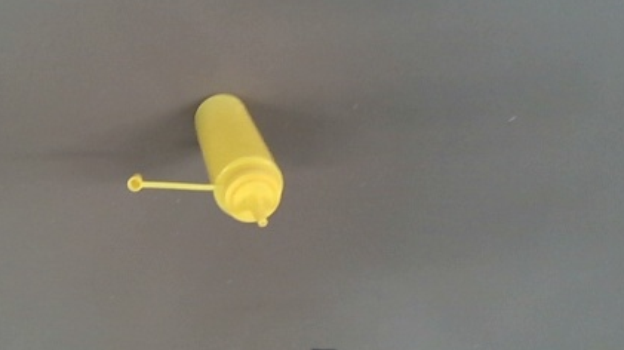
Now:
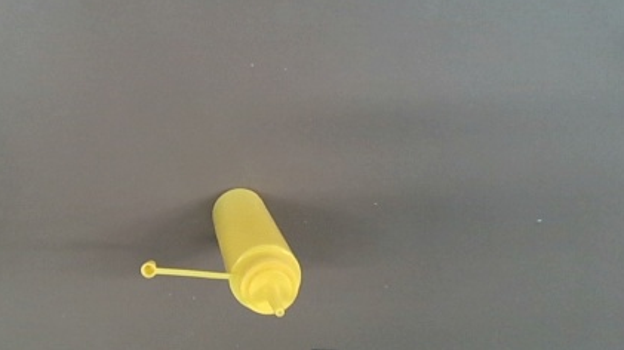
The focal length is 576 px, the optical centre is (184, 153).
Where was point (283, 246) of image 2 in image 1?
[266, 156]
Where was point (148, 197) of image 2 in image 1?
[130, 106]
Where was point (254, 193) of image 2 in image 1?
[236, 99]
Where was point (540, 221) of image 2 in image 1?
[515, 120]
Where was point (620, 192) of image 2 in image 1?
[594, 90]
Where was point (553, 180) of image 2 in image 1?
[531, 79]
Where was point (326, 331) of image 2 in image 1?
[307, 233]
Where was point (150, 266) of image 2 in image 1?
[136, 180]
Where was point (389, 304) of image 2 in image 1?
[365, 202]
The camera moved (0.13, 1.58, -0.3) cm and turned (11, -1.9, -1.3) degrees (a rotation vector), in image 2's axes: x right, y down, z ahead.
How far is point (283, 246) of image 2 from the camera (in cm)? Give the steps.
Match in image 1: (266, 156)
Lens distortion: small
Corrected for the turn = (266, 156) rotated by (-11, 1.9, 1.3) degrees = (286, 271)
Shift in y = 271 - 246 = 25 px
Pixels from centre = 271 - 153 = 118 px
Depth = (focal length * move down - pixels from centre * move ahead) / shift = (576 * 1.58 - 118 * (-0.3)) / 25 = (910.08 - (-35.4)) / 25 = 945.48 / 25 = 37.8 cm
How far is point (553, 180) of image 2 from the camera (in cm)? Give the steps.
Match in image 1: (531, 79)
Lens distortion: small
Corrected for the turn = (531, 79) rotated by (-11, 1.9, 1.3) degrees = (556, 198)
Shift in y = 198 - 180 = 18 px
Pixels from centre = 198 - 153 = 45 px
Depth = (focal length * move down - pixels from centre * move ahead) / shift = (576 * 1.58 - 45 * (-0.3)) / 18 = (910.08 - (-13.5)) / 18 = 923.58 / 18 = 51.3 cm
